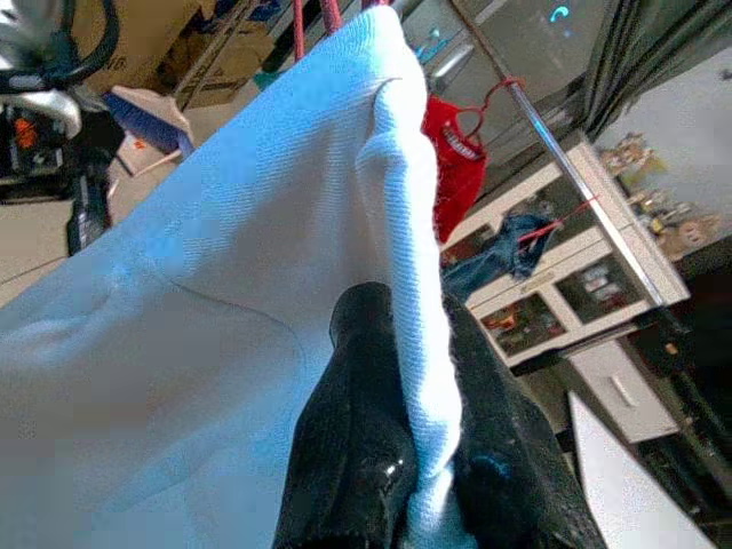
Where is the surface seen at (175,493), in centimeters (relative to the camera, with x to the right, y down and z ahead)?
(-6.1, 7.2, 14.9)

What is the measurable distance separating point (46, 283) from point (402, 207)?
11.1cm

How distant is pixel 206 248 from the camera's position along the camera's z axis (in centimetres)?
9.5

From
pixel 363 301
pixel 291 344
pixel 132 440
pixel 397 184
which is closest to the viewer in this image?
pixel 397 184

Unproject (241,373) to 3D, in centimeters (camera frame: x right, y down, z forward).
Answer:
(-3.2, 2.6, 11.9)

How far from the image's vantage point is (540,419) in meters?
0.07

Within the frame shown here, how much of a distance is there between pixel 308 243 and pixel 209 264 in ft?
0.07

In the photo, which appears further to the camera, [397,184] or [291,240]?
[291,240]

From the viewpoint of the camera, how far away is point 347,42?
0.231 feet

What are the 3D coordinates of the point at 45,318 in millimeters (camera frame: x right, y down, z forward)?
(-88, 13, 127)

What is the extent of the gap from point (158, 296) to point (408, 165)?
0.240 ft

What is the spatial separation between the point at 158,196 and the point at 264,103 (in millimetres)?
34

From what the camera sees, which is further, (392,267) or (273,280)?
(273,280)

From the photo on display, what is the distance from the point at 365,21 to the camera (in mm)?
70

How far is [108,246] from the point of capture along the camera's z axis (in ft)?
0.35

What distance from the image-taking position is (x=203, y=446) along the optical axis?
13.4 centimetres

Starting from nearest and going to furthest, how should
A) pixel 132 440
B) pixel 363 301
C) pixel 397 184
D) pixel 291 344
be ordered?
1. pixel 397 184
2. pixel 363 301
3. pixel 291 344
4. pixel 132 440

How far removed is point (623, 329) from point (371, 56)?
2.731 feet

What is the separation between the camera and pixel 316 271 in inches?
3.75

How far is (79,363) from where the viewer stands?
12.7cm

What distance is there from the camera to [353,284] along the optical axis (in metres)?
0.10

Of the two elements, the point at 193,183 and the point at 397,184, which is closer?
the point at 397,184
